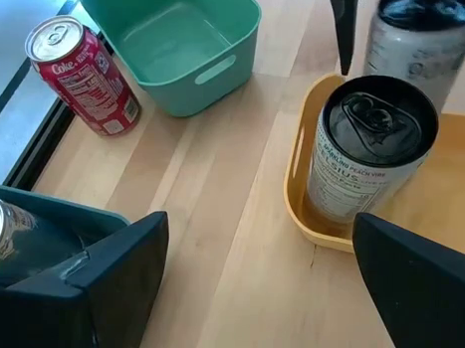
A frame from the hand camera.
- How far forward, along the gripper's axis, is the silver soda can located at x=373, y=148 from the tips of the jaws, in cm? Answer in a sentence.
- Along the gripper's pointing direction, the silver soda can located at x=373, y=148 lies ahead of the fingertips by 5.8 cm.
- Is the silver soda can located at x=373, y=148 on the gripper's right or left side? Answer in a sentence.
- To reach the silver soda can located at x=373, y=148, the hand has to go right.
